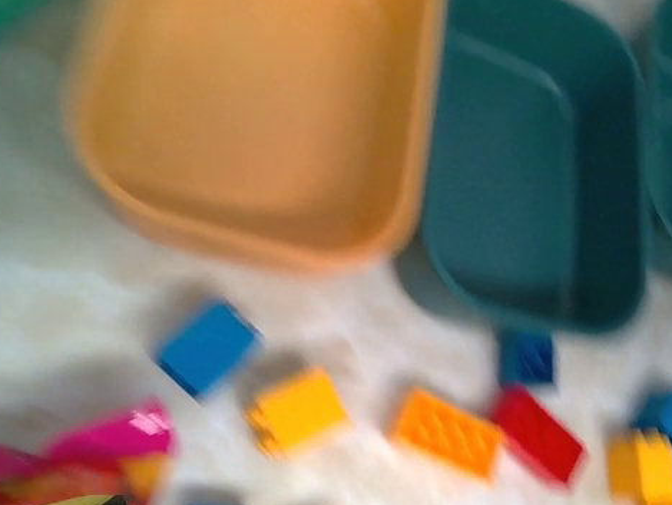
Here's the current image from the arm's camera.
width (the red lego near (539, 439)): 3.3 cm
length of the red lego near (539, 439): 6.6 cm
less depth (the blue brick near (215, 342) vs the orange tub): The blue brick
